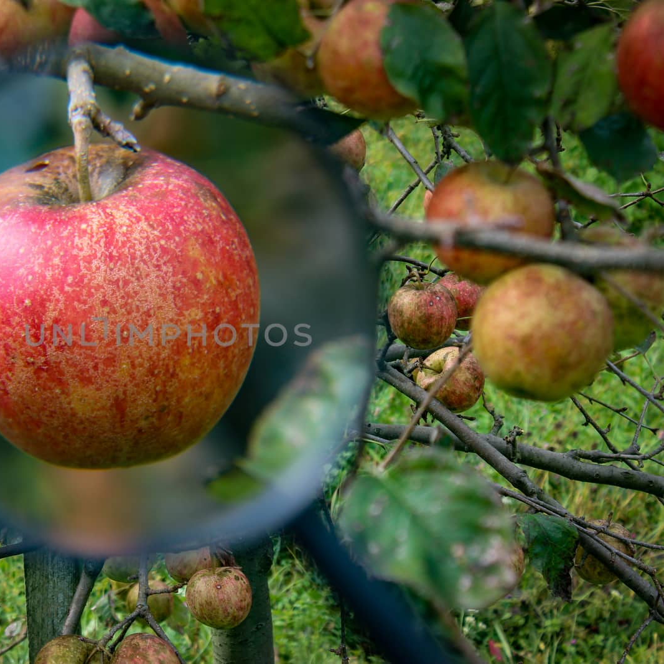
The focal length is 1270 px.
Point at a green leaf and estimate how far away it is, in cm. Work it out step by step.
Pixel: (433, 529)
Edges: (353, 481), (517, 579)
Size in pixels = sqrt((517 - 353)**2 + (579 - 481)**2) = 191 px
True size ~ 7.5 cm
Distance = focal length * true size / size in pixels = 1270 * 7.5 / 191 = 49.9 cm
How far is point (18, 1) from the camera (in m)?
0.635
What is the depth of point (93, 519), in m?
0.718
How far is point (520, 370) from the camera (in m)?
0.540
